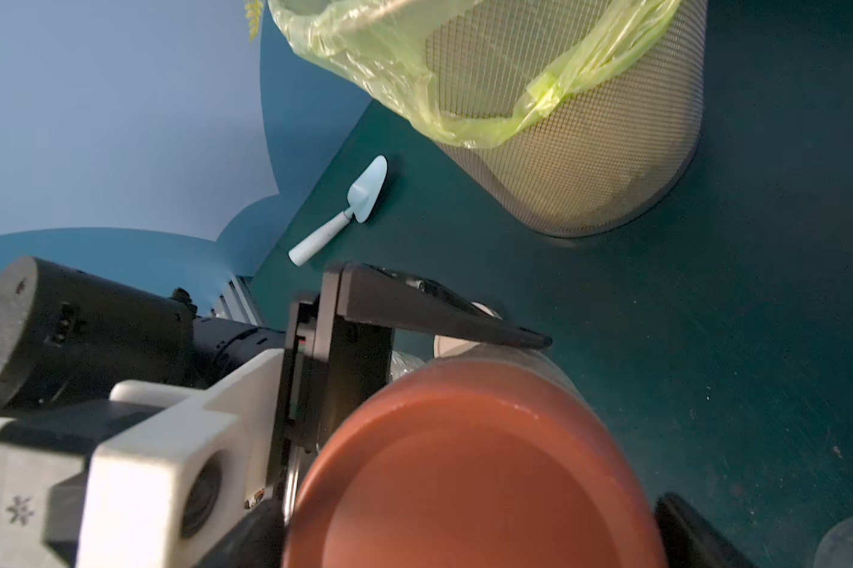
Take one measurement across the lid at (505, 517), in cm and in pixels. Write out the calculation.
Actual size ≈ 7.2 cm
Edges: (293, 517), (652, 517)
Size in pixels = 652 - 293 = 359 px
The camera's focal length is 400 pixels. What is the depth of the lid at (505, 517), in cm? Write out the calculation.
Distance from the camera = focal length × actual size / size in pixels = 400 × 7.2 / 359 = 8.0 cm
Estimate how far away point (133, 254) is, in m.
0.633
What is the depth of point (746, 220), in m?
0.329
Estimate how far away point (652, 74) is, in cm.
25.6
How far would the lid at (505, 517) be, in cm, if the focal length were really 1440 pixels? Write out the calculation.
Distance from the camera = focal length × actual size / size in pixels = 1440 × 7.2 / 359 = 28.9 cm
